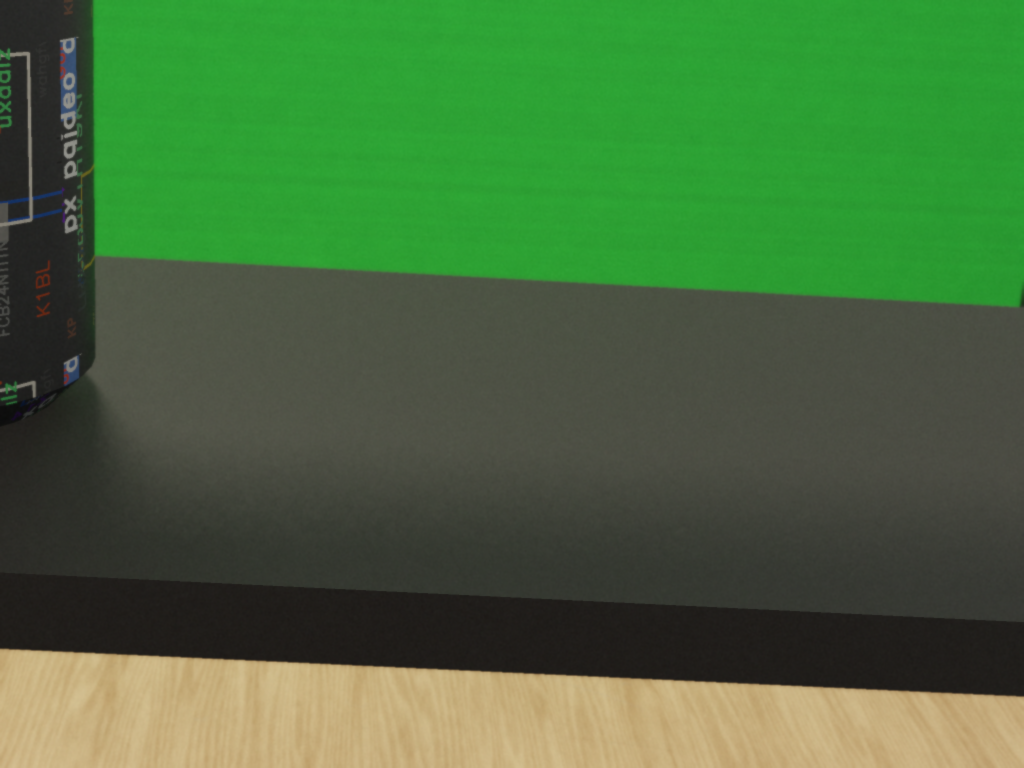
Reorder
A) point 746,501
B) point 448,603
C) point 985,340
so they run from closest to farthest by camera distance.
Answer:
point 448,603, point 746,501, point 985,340

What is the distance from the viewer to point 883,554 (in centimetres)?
26.3

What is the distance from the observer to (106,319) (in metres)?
0.36

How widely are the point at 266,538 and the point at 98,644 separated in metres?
0.03

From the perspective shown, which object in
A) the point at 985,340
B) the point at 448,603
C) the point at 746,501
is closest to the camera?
the point at 448,603

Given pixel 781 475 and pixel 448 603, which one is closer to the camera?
pixel 448 603

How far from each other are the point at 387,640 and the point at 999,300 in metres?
0.84

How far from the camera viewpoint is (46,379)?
29.1 centimetres

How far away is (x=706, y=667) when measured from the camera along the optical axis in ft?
0.80

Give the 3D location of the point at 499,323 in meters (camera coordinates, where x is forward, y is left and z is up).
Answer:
(0.375, 0.003, 0.013)

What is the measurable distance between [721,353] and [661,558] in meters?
0.11

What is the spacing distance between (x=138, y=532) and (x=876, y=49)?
79.1 cm

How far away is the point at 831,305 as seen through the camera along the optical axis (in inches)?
16.07

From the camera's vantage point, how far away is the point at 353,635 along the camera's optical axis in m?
0.24

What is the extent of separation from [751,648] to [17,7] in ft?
0.48

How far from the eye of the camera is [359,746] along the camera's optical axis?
759mm

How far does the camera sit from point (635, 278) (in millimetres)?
1000

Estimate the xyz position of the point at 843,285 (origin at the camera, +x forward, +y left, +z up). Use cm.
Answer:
(101.3, -18.9, 5.6)

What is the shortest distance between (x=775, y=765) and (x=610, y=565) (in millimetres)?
542

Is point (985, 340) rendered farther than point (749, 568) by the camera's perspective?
Yes

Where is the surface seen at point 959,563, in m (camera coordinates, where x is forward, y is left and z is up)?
(0.261, -0.066, -0.026)

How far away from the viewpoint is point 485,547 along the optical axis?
0.839 feet
